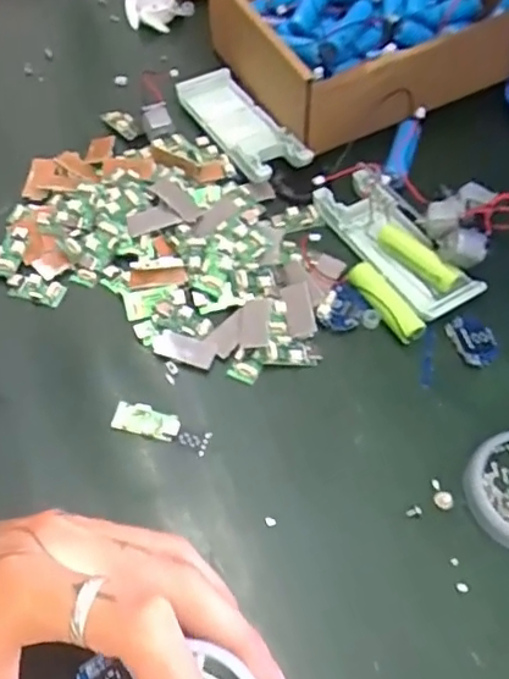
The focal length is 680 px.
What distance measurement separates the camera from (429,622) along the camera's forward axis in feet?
0.938

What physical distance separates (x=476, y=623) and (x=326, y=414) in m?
0.114

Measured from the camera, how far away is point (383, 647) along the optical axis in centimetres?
27.9

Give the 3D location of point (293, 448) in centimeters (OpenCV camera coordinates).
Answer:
(1.9, 5.3, 32.7)

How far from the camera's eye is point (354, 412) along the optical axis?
0.340 m

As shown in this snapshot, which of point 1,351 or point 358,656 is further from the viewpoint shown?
point 1,351

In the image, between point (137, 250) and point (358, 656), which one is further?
point (137, 250)

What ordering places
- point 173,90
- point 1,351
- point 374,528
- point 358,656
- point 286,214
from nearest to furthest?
1. point 358,656
2. point 374,528
3. point 1,351
4. point 286,214
5. point 173,90

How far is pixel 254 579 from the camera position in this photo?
11.57 inches

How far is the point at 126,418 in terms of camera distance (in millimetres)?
327

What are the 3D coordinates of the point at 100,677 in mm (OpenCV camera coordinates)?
(-48, 106, 206)

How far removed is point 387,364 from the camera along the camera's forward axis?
1.173ft

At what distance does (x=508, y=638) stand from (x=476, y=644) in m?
0.014

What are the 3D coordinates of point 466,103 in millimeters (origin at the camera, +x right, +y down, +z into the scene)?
(132, -147, 447)

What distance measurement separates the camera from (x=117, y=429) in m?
0.325

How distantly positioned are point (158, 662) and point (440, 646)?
5.48 inches

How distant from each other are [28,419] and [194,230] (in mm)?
138

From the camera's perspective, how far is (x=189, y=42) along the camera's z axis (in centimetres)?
50.1

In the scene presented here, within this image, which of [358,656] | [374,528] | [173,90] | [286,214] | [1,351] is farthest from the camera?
[173,90]

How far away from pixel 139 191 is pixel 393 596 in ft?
0.828

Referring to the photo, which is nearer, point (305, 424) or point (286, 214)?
point (305, 424)

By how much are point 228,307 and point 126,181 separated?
0.099 meters

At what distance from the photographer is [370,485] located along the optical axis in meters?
0.319
